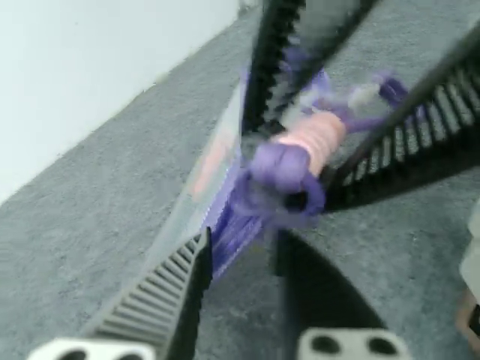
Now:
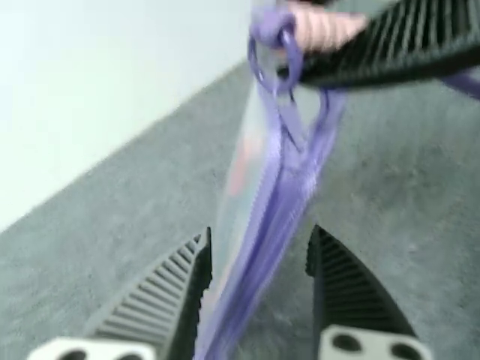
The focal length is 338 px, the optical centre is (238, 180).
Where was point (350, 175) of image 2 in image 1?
hidden
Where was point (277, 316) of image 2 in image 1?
[232, 311]
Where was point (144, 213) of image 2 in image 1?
[90, 221]
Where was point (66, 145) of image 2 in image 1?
out of view
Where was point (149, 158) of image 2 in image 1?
[94, 163]
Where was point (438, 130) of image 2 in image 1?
[380, 109]
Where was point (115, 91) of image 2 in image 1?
[50, 95]
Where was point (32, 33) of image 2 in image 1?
out of view
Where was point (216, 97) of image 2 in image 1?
[162, 94]
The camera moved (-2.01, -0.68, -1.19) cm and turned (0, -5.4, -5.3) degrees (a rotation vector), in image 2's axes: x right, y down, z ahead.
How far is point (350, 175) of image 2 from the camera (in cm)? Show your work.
Same point in image 1: hidden, so can't triangulate
Estimated depth ≈ 36.1 cm
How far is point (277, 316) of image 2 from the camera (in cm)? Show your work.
Same point in image 1: (232, 311)
Lens distortion: small
With the camera's turn undone = (232, 311) rotated by (0, 5.4, 5.3) degrees = (252, 312)
Shift in x = 252 - 277 = -25 px
Pixels from centre = 252 - 238 = 14 px
Depth = (focal length × move right - pixels from centre × move ahead) / shift = (338 × (-2.01) - 14 × (-1.19)) / (-25) = (-679.38 - (-16.66)) / (-25) = -662.72 / (-25) = 26.5 cm
